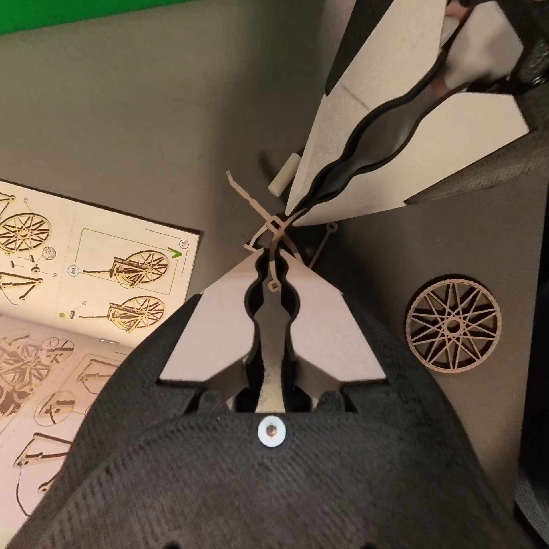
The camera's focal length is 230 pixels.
Question: Along the optical axis, what's the offset from the surface at column 354, row 185 to the open instruction booklet seen at column 89, row 267? Round it. Tell me briefly.
Answer: 2 inches behind.

Question: From this vantage point, how far off is the grey tabletop seen at column 118, row 118? Round it. Tell me briefly.
Answer: It's roughly 6 inches from the lens.

Question: What's the distance from my viewpoint to the surface at column 447, row 14? Round it. Tell me briefly.
Answer: I'd estimate 3 inches.

Question: Camera distance of the surface at column 501, row 38? Round it. Tell me briefly.
Answer: Somewhere near 3 inches.

Question: In this picture, how far from the camera is the surface at column 317, row 389? Round it. Tell me briefly.
Answer: Around 3 inches.

